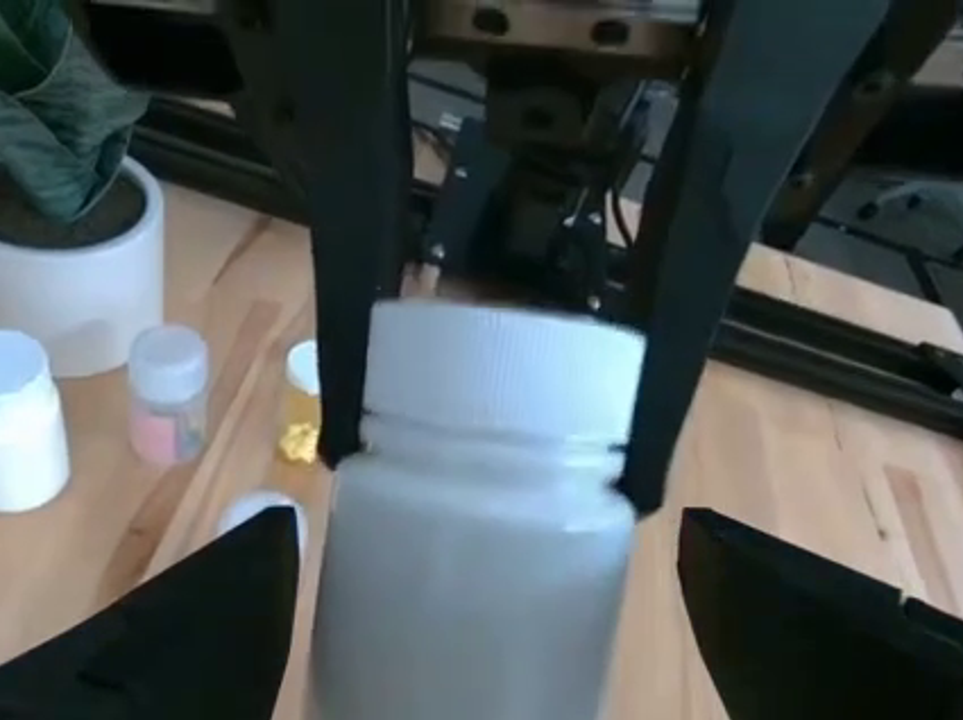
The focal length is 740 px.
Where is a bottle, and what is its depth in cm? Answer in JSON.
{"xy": [479, 533], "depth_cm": 8.3}
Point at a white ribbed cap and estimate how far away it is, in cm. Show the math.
Location: (479, 370)
Edges: (367, 358), (635, 384)
Span in pixels = √((635 − 367)² + (384 − 358)²) = 269 px
Physical span ≈ 3.3 cm
Depth = focal length × physical span ÷ span in pixels = 740 × 3.3 ÷ 269 = 9.1 cm
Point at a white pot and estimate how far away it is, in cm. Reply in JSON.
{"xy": [71, 295], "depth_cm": 32.1}
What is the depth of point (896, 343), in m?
0.545
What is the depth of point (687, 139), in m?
0.105
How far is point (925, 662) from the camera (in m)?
0.061
